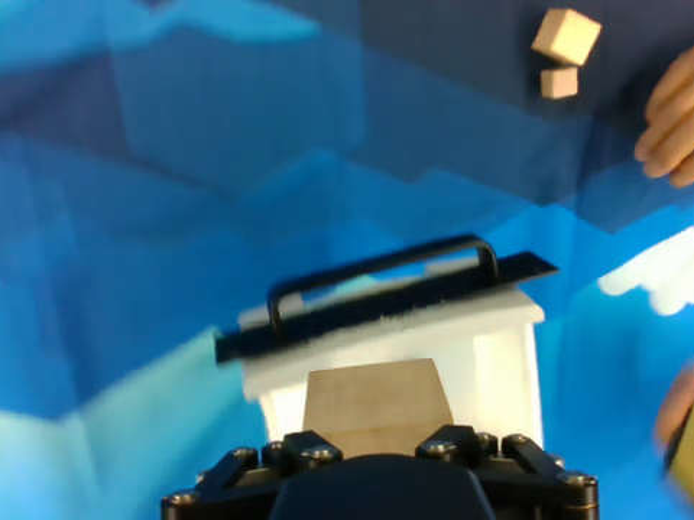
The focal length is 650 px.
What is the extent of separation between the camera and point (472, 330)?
0.35m

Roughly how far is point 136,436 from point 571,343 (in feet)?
1.28

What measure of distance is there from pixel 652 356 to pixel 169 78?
1.634 feet

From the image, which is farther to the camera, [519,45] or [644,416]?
[644,416]

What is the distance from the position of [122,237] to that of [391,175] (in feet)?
0.67

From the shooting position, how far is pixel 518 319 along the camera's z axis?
0.36 metres

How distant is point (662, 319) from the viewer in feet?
1.99

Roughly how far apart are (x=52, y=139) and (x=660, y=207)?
48.8cm

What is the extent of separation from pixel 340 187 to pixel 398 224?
0.189ft

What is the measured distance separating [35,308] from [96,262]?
0.185 ft

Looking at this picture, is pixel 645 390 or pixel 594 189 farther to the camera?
pixel 645 390

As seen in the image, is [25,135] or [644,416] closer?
[25,135]

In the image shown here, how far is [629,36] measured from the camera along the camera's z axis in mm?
506

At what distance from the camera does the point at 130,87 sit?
1.494 feet

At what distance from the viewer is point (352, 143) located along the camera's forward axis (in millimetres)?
496

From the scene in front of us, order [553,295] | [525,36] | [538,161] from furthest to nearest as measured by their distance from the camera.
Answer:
1. [553,295]
2. [538,161]
3. [525,36]

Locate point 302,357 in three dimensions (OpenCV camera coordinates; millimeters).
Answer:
(-23, 51, 345)

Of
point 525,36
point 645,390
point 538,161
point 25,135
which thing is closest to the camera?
point 25,135

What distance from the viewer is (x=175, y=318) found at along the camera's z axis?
519 millimetres

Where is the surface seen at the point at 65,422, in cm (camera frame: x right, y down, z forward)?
(-22.2, 12.9, 53.2)

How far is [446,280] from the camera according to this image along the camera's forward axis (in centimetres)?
38.4

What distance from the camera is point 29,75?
17.40 inches

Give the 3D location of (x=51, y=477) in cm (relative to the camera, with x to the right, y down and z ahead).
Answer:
(-24.0, 17.7, 54.6)
